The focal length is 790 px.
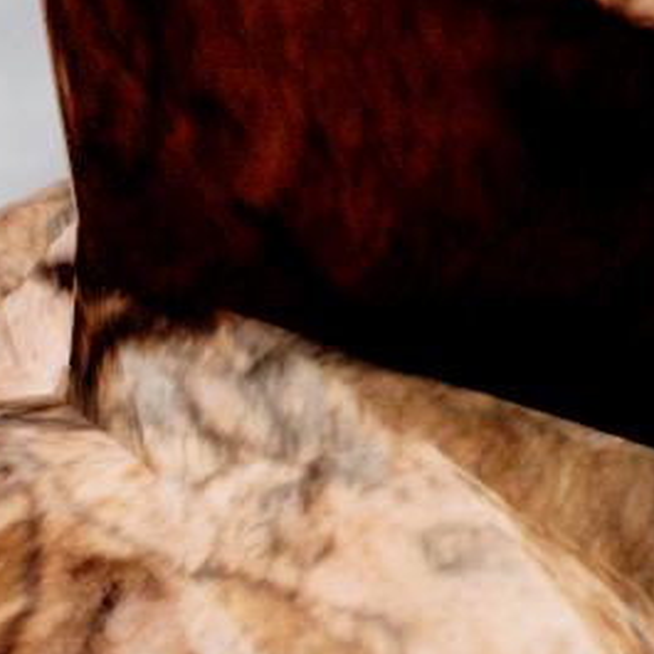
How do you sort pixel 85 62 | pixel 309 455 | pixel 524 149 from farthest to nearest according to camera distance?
1. pixel 85 62
2. pixel 309 455
3. pixel 524 149

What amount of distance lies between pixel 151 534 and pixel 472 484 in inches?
67.5

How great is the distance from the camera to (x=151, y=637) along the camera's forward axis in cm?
352

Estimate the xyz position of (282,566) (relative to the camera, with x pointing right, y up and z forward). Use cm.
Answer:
(-21, -115, 366)

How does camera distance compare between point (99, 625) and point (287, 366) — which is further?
point (287, 366)

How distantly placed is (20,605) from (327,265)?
2591mm

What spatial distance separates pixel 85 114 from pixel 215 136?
0.85 m

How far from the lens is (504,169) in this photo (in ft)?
13.0

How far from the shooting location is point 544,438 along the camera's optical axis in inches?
163

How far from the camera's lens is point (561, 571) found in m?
3.53

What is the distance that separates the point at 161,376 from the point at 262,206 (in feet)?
3.71

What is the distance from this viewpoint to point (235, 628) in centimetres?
346

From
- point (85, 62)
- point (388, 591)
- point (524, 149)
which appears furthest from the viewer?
point (85, 62)

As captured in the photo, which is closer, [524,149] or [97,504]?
[524,149]

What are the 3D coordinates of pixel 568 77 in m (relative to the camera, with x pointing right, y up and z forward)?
(0.92, 0.93, 3.64)

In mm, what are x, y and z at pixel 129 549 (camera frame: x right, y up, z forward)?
(-1068, -1198, 4048)

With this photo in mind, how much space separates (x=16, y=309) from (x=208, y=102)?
12.5ft

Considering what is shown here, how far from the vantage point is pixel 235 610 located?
354cm

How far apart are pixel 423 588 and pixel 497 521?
0.48m

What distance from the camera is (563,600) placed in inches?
129

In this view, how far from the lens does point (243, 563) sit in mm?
3768

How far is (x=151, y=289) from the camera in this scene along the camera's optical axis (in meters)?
4.89

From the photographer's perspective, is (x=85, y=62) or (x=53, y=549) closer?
(x=53, y=549)
